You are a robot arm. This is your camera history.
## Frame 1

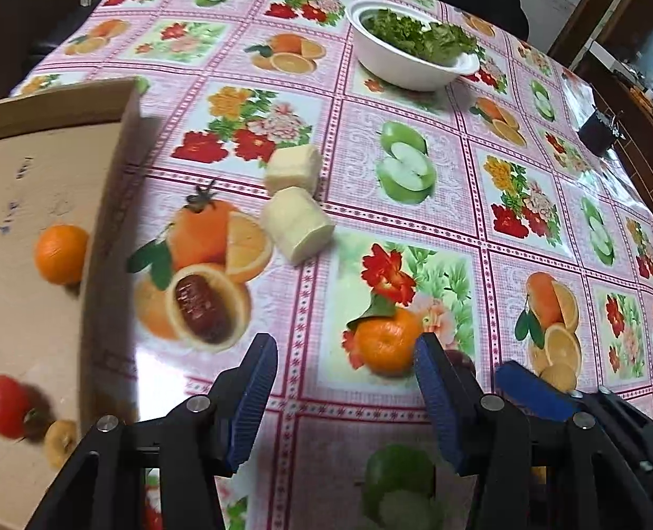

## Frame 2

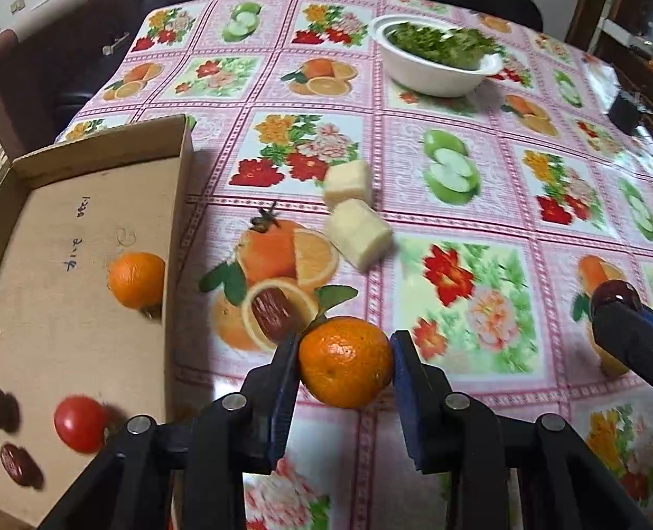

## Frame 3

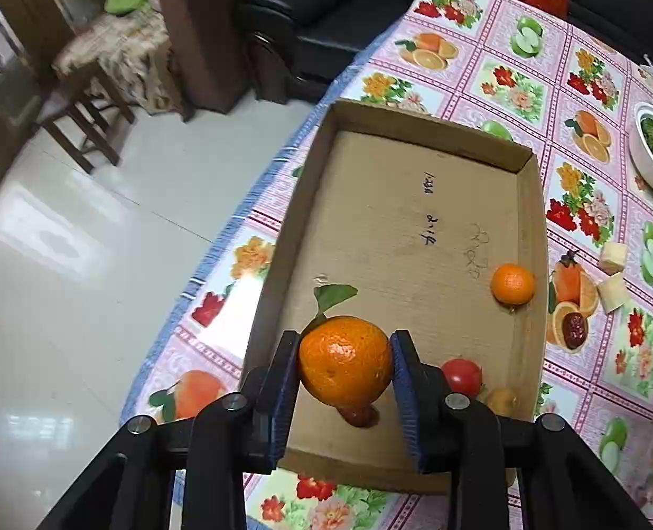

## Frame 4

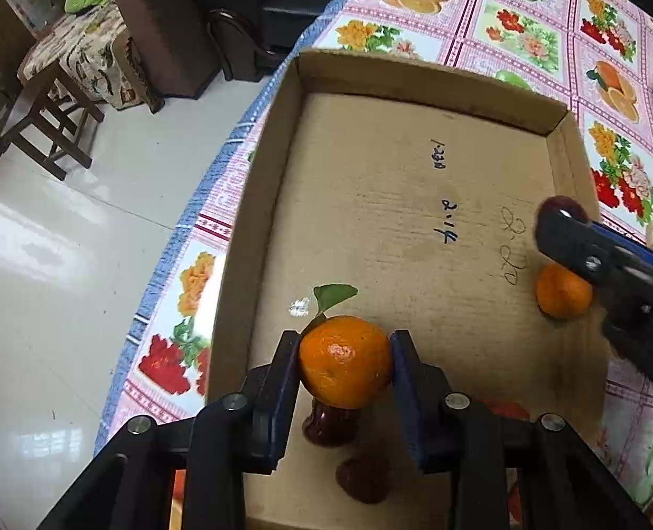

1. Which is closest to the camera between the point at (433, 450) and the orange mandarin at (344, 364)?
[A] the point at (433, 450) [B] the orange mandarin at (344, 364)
A
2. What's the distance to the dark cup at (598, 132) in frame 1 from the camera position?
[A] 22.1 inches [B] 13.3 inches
B
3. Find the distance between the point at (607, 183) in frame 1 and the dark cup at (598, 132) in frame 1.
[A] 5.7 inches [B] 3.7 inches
B
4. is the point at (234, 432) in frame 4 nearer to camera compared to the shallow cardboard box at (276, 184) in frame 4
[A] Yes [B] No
A
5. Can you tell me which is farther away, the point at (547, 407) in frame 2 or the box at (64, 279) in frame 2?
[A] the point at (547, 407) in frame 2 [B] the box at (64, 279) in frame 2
B
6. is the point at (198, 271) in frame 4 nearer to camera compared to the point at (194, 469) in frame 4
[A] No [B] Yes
A
